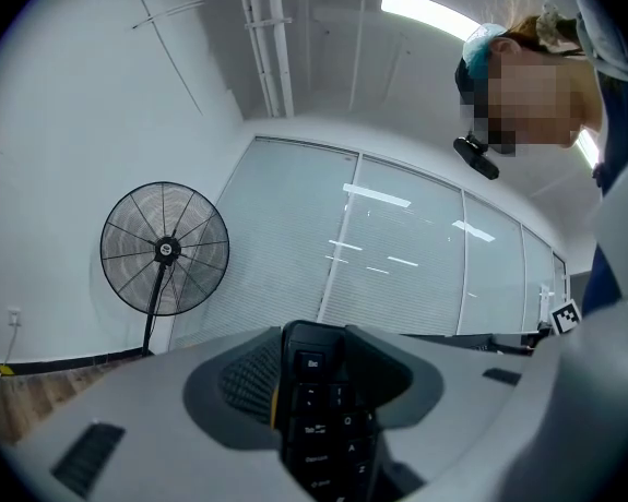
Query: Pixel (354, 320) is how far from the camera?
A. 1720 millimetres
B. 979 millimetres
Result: B
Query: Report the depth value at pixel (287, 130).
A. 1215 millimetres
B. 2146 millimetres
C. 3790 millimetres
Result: A
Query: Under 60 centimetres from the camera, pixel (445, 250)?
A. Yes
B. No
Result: B
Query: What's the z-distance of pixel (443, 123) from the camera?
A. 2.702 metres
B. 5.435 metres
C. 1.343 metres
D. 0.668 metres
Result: C
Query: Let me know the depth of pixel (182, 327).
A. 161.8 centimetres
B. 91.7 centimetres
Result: B
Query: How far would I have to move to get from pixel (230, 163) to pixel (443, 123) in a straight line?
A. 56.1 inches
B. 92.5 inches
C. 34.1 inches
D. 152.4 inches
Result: B
